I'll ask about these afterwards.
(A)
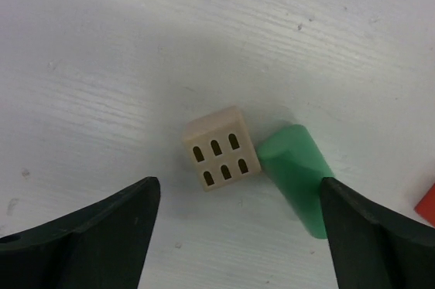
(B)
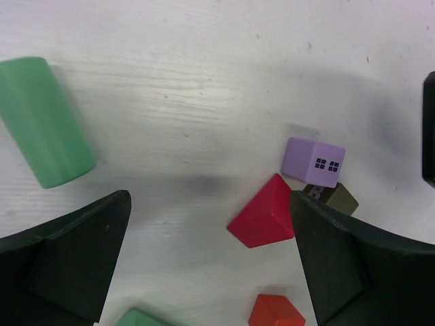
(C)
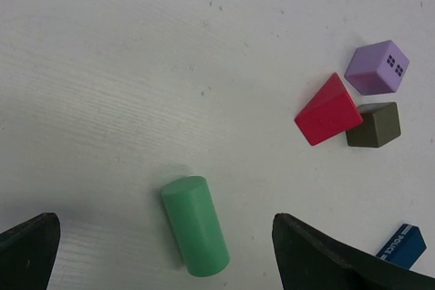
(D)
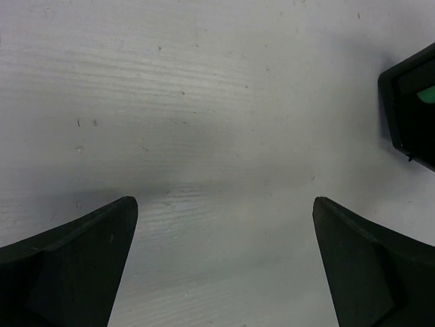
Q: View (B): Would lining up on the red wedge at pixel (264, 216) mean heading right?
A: Yes.
